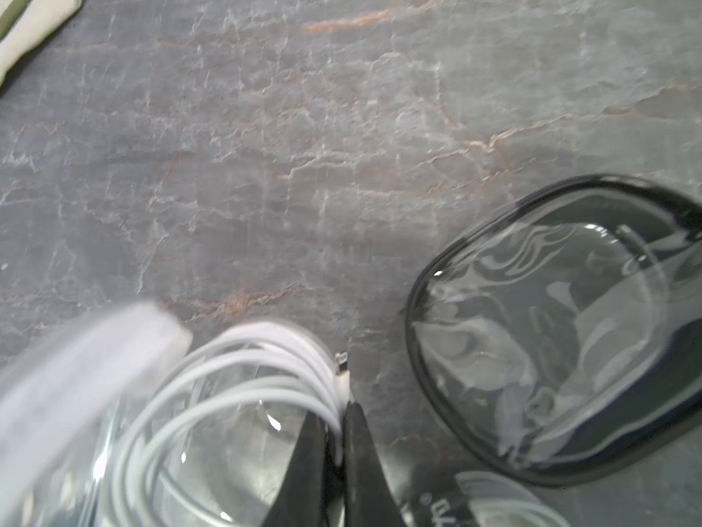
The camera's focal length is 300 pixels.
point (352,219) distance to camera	15.6 cm.
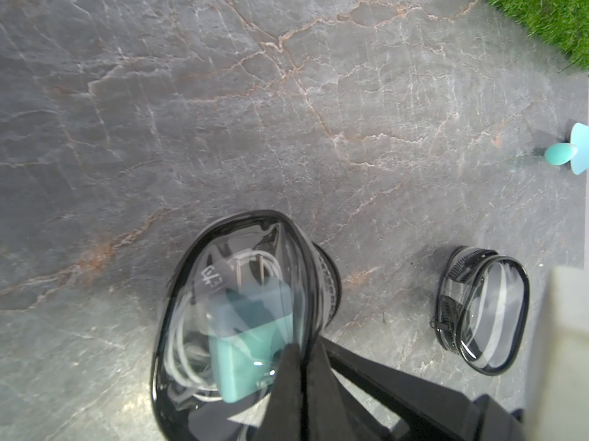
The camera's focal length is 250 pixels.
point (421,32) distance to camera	21.7 cm.
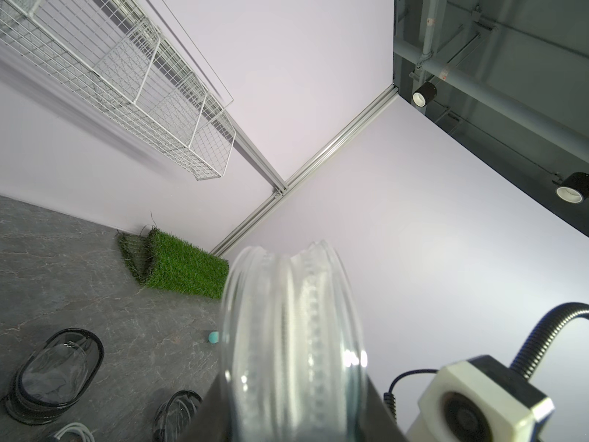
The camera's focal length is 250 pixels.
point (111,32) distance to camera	38.7 cm.
